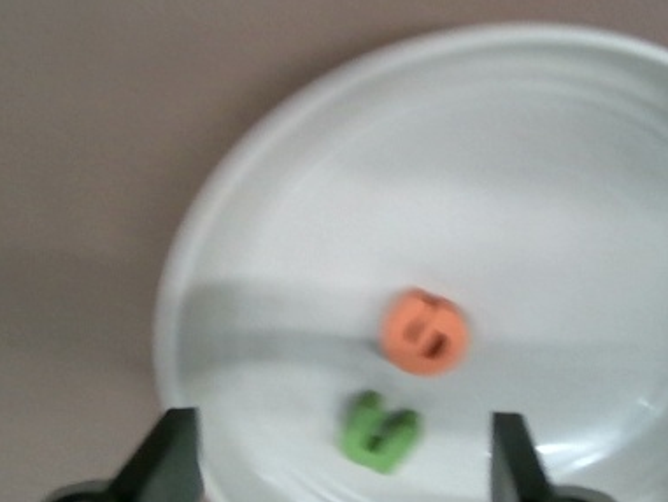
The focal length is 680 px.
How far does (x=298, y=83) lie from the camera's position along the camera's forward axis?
0.623 ft

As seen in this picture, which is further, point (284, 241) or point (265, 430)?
point (265, 430)

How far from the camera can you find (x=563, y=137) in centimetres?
18.3

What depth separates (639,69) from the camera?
0.161m

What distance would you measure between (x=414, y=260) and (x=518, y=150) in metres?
0.045

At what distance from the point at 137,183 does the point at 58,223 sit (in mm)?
29

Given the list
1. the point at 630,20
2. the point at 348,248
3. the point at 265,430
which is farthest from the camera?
the point at 265,430

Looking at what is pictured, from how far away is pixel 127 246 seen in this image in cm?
21.6

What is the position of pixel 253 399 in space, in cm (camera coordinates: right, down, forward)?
(-2.5, 4.7, 22.2)

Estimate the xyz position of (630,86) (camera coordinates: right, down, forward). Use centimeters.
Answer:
(7.7, -4.3, 16.8)

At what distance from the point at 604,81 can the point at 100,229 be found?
15.3 centimetres

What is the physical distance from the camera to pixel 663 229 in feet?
0.633

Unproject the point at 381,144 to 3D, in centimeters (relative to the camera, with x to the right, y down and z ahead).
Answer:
(1.3, -2.9, 18.7)

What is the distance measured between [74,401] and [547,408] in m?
0.160

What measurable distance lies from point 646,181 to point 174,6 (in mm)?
141

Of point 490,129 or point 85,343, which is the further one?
point 85,343

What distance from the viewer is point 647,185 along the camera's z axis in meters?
0.187

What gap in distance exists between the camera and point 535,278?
0.205 meters

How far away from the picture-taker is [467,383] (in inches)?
8.75

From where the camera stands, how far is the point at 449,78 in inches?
6.74

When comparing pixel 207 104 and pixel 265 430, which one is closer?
pixel 207 104

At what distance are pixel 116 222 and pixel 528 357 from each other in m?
0.136

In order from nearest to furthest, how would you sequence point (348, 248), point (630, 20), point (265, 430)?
point (630, 20), point (348, 248), point (265, 430)
